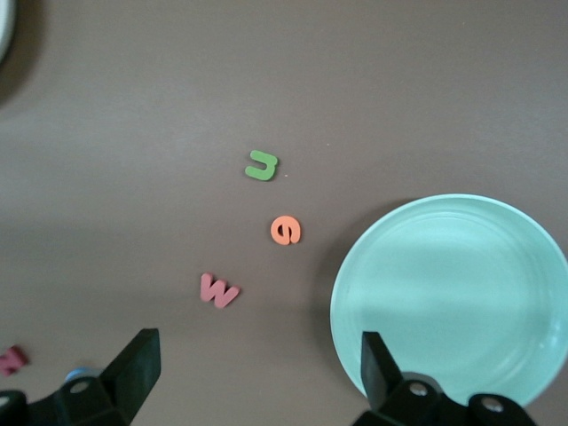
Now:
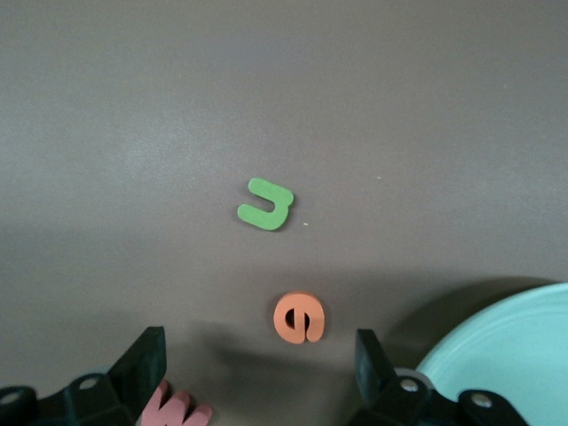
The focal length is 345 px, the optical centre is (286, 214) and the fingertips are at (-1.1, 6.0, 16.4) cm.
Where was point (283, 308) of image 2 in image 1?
[276, 225]
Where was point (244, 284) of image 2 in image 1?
[252, 213]
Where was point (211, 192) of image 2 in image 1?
[228, 160]
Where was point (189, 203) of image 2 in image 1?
[216, 168]
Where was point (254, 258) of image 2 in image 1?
[256, 198]
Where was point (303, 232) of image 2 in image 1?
[285, 180]
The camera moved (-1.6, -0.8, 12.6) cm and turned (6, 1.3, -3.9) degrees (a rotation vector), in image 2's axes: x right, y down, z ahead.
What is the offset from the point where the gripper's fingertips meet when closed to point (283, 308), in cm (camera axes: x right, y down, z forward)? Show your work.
In image 1: (276, 225)
Lens distortion: small
Corrected for the turn = (276, 225) rotated by (-6, -1.3, 3.9) degrees = (266, 260)
Parallax in y = 260 − 308 = -48 px
Pixels from centre = 260 − 214 = 46 px
Depth = (focal length × move down − pixels from centre × move ahead) / parallax = (345 × (-0.8) − 46 × 12.6) / (-48) = (-276 − 579.6) / (-48) = -855.6 / (-48) = 17.8 cm
Right of the camera = (x − centre x) × depth / focal length = (283 − 286) × 17.8 / 345 = -0.2 cm
Down from the camera = (y − centre y) × depth / focal length = (308 − 214) × 17.8 / 345 = 4.8 cm
Offset = (right, down, depth) − fingertips = (-0.2, 4.8, 17.8) − (-1.1, 6.0, 16.4) = (0.9, -1.2, 1.4) cm
Is that point where the fingertips would close? no
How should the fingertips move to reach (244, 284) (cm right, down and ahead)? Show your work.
In image 1: (252, 213)
Lens distortion: small
Corrected for the turn = (252, 213) rotated by (-6, -1.3, 3.9) degrees = (243, 247)
Parallax in y = 247 − 284 = -37 px
Pixels from centre = 247 − 214 = 33 px
Depth = (focal length × move down − pixels from centre × move ahead) / parallax = (345 × (-0.8) − 33 × 12.6) / (-37) = (-276 − 415.8) / (-37) = -691.8 / (-37) = 18.7 cm
Right of the camera = (x − centre x) × depth / focal length = (244 − 286) × 18.7 / 345 = -2.3 cm
Down from the camera = (y − centre y) × depth / focal length = (284 − 214) × 18.7 / 345 = 3.8 cm
Offset = (right, down, depth) − fingertips = (-2.3, 3.8, 18.7) − (-1.1, 6.0, 16.4) = (-1.2, -2.2, 2.3) cm
Is that point where the fingertips would close? no
